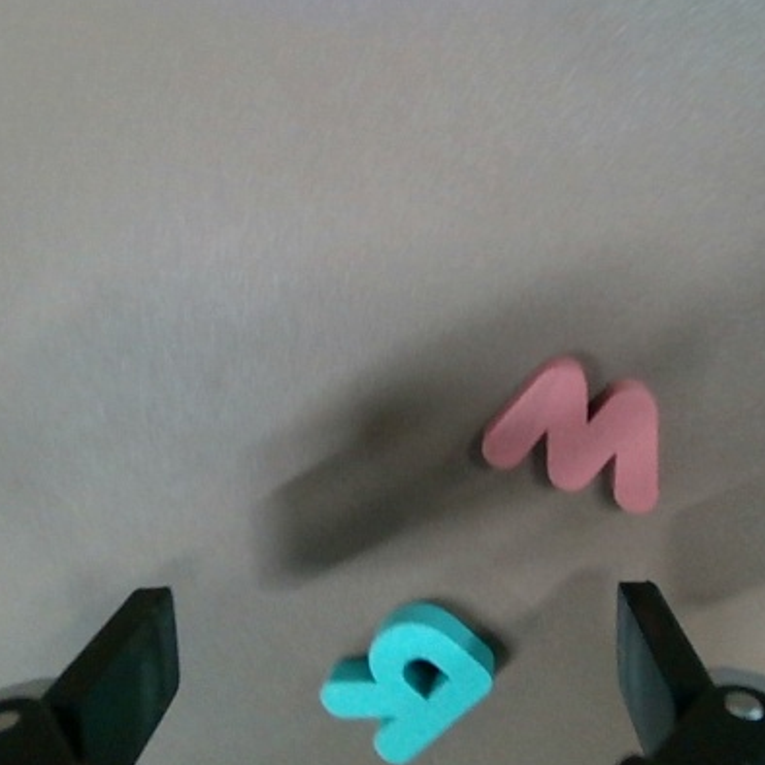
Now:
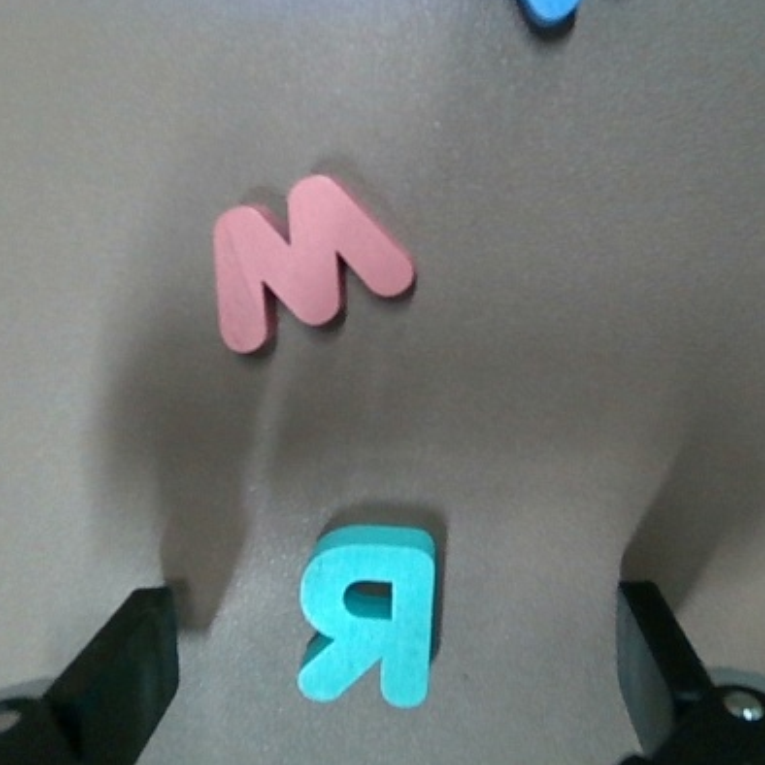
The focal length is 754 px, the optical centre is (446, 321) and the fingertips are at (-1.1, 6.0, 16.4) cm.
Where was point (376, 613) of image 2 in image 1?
[416, 683]
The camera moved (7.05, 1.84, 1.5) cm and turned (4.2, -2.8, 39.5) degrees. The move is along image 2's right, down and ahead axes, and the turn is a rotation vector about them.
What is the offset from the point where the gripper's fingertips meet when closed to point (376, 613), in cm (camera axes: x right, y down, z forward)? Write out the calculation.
Match in image 1: (416, 683)
Lens distortion: small
With the camera's turn undone = (416, 683) rotated by (-4.2, 2.8, -39.5) degrees = (716, 672)
Parallax in x = 716 − 376 = 340 px
Pixels from centre = 716 − 446 = 270 px
Depth = (focal length × move right − pixels from centre × move ahead) / parallax = (754 × 7.05 − 270 × 1.5) / 340 = (5315.7 − 405) / 340 = 4910.7 / 340 = 14.4 cm
Right of the camera = (x − centre x) × depth / focal length = (376 − 446) × 14.4 / 754 = -1.3 cm
Down from the camera = (y − centre y) × depth / focal length = (613 − 321) × 14.4 / 754 = 5.6 cm
Offset = (right, down, depth) − fingertips = (-1.3, 5.6, 14.4) − (-1.1, 6.0, 16.4) = (-0.2, -0.4, -2.0) cm
Is that point where the fingertips would close? yes
